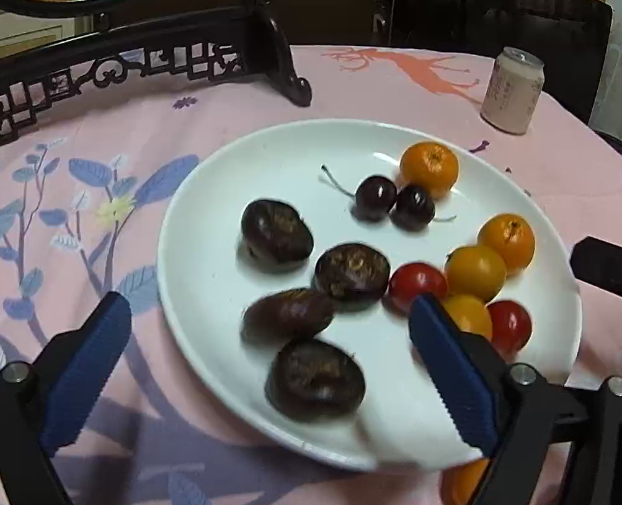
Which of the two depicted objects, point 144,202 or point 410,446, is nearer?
point 410,446

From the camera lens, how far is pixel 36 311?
0.600 ft

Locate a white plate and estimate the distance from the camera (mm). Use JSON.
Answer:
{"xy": [219, 231], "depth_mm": 226}

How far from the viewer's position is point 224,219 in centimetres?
23.3

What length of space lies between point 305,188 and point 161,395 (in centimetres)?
17.1

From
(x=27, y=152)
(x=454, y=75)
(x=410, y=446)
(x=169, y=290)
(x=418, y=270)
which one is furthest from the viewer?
(x=454, y=75)

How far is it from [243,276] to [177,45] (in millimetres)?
268

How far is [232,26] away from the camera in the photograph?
350mm

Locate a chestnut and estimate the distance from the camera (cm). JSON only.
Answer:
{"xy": [315, 378], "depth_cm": 15.1}

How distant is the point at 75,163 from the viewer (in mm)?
269

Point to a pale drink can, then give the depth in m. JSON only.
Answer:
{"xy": [513, 92], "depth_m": 0.356}

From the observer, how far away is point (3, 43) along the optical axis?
73.4 centimetres

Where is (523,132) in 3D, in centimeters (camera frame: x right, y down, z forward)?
(26.2, -13.1, 39.4)

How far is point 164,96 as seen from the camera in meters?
0.37

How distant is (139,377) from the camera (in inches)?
6.66

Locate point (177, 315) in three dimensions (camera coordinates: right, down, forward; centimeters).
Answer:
(-5.8, 2.9, 15.9)

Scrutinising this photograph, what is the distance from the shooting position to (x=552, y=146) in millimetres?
382

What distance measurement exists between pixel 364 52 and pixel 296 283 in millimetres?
438

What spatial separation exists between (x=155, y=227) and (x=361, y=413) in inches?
6.44

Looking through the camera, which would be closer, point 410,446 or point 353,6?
point 410,446
